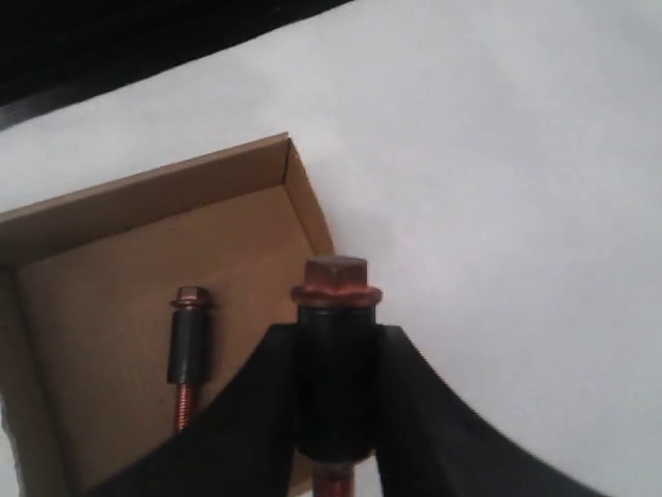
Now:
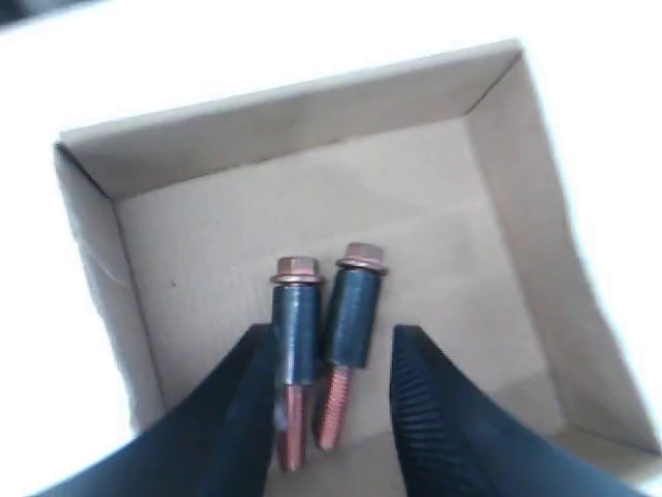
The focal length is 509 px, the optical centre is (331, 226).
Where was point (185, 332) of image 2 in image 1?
[56, 380]
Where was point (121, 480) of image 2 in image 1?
on the gripper
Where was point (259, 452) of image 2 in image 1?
on the gripper
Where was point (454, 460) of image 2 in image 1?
on the gripper
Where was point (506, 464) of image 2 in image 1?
on the gripper
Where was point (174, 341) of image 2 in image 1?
[47, 386]
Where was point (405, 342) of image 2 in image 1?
on the gripper
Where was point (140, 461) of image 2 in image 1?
on the gripper
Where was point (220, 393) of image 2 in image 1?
on the gripper
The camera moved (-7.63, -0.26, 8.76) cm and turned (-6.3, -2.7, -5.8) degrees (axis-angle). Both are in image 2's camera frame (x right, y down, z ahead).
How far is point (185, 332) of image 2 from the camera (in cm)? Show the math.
Same point in image 1: (56, 380)
Lens distortion: small
With the camera's turn undone = (56, 380) rotated by (6.3, 2.7, 5.8) degrees = (82, 292)
Parallax in x = 82 - 185 = -103 px
Pixels from centre = 82 - 331 = -249 px
Depth = (focal length · move right - pixels from centre · move ahead) / parallax = (509 · (-7.63) - (-249) · 8.76) / (-103) = (-3883.67 - (-2181.24)) / (-103) = -1702.43 / (-103) = 16.5 cm
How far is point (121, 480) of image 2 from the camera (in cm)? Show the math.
Same point in image 1: it moves with the camera, so can't triangulate
Depth ≈ 6.0 cm
